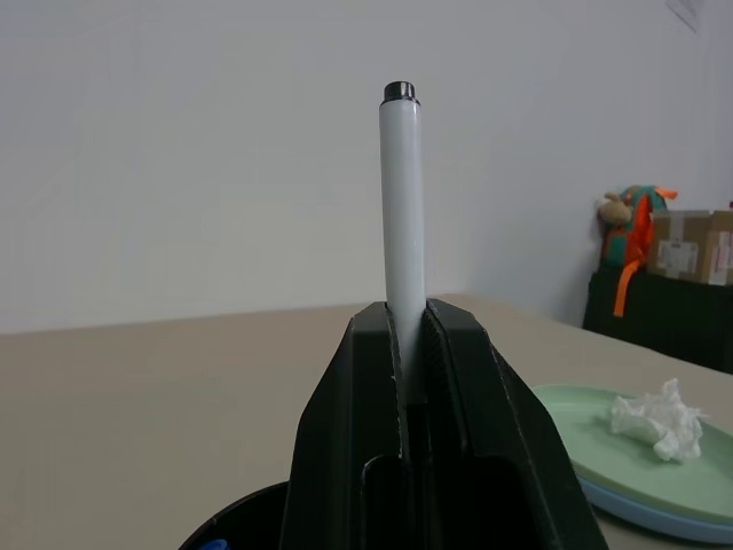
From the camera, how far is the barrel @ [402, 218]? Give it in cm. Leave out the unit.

8.9

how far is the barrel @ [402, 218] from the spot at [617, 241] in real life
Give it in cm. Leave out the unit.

112.5

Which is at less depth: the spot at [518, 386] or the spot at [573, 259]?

spot at [518, 386]

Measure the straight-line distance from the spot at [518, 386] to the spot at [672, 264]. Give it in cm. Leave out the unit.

108.5

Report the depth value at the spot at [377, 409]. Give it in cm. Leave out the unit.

6.1

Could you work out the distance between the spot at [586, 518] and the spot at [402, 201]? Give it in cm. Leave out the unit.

5.9

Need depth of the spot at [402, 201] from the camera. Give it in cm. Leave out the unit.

8.9

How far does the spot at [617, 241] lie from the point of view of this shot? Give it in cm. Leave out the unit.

105.1

